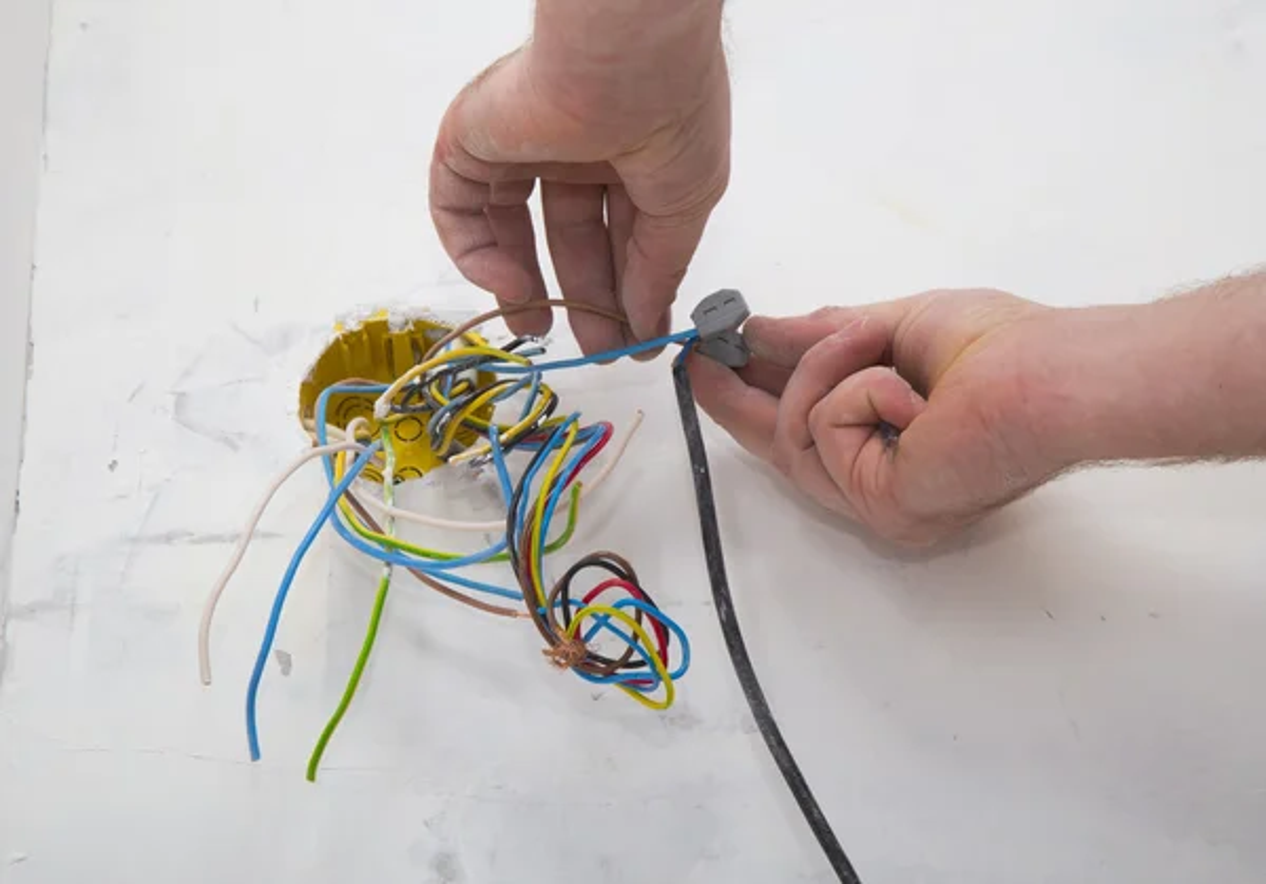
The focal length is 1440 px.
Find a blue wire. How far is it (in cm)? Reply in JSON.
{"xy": [285, 589], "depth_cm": 48.9}
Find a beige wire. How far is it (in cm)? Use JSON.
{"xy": [247, 543], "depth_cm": 49.5}
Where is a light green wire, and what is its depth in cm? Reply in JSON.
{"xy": [372, 623], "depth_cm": 49.9}
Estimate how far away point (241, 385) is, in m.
0.551
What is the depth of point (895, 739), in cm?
50.0
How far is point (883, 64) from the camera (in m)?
0.605
